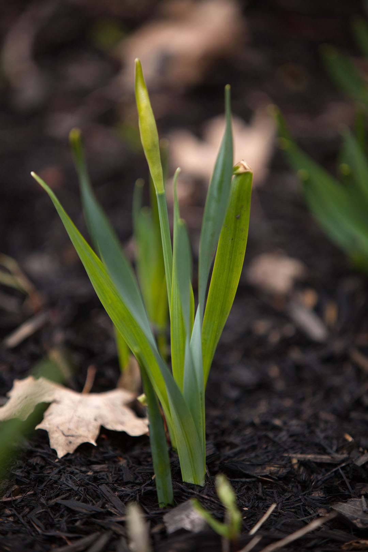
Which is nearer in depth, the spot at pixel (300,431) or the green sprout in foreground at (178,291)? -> The green sprout in foreground at (178,291).
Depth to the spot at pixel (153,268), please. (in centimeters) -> 33 centimeters.
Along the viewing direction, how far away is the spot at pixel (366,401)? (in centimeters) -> 33 centimeters.
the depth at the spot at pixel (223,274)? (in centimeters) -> 24 centimeters.
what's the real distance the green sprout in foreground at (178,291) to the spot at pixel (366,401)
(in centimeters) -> 17 centimeters.
